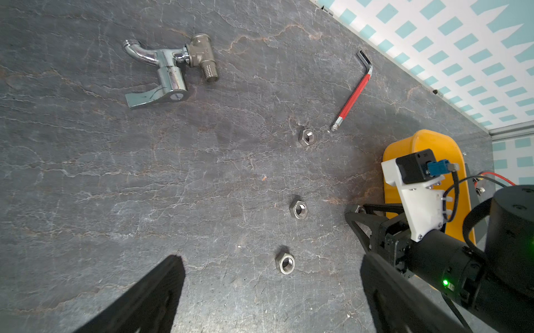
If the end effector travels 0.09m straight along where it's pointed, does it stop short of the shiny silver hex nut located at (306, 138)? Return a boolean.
True
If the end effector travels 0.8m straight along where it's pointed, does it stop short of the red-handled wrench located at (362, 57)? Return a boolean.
False
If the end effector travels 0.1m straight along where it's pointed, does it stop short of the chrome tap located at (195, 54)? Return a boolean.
True
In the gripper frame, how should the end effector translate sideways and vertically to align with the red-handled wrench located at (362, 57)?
Aligning the claw with the red-handled wrench located at (362, 57) in the end effector's frame takes 19.3cm to the right and 9.5cm up.
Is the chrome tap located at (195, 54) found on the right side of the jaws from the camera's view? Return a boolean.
False
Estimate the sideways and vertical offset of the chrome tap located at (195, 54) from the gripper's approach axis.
The in-plane displacement from the gripper axis to the chrome tap located at (195, 54) amounts to 9.1cm to the left and 9.5cm up.
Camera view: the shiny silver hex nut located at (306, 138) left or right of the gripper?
Going by the photo, right.
